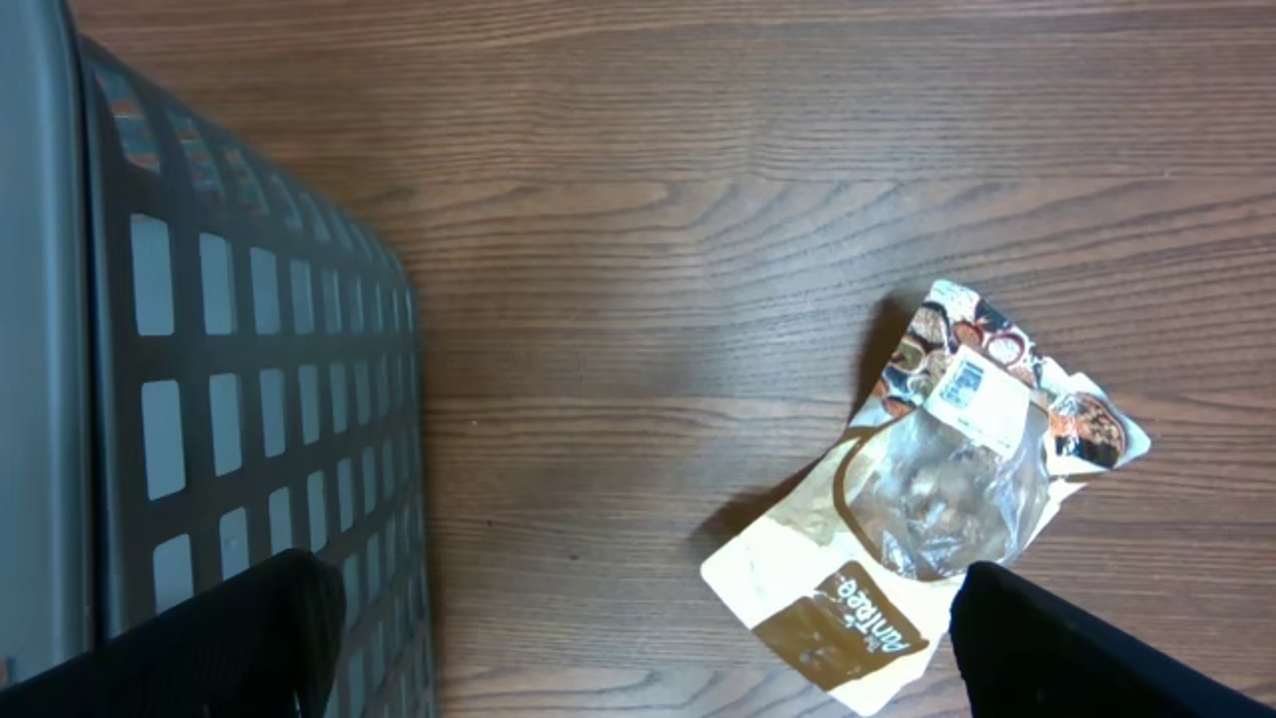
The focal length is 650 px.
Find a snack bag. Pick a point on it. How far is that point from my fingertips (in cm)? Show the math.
Where the fingertips would meet: pixel (633, 590), depth ≈ 9.5 cm
Snack bag: pixel (981, 437), depth ≈ 32.4 cm
Ahead = object depth − fingertip depth = 32.4 − 9.5 = 22.9 cm
Right of the fingertips ≈ 17.3 cm
Down from the fingertips ≈ 0.5 cm
Distance = √(ahead² + right² + down²) = √(22.9² + 17.3² + 0.5²) = 28.7 cm
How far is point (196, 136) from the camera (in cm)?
16.3
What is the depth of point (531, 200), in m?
0.37
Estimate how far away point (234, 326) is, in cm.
16.9
